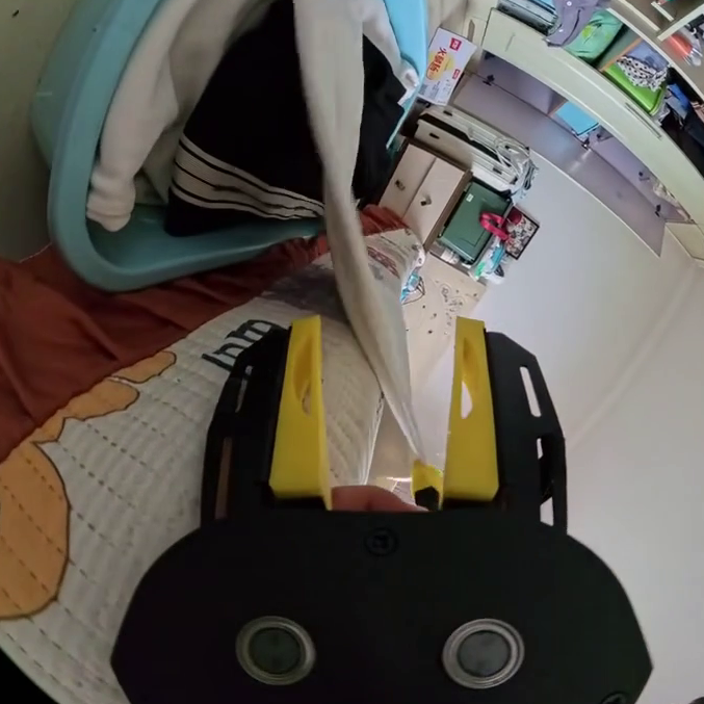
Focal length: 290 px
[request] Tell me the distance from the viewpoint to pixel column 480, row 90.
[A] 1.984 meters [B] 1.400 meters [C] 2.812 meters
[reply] B
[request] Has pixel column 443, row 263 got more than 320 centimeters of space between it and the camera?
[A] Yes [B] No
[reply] B
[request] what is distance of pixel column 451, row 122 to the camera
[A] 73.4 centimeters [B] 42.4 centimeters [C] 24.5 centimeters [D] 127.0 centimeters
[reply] D
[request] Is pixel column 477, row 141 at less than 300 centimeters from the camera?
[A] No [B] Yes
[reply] B
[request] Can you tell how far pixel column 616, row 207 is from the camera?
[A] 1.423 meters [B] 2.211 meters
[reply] A
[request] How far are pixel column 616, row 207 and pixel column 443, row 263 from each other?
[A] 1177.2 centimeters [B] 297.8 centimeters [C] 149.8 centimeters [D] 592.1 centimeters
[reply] C
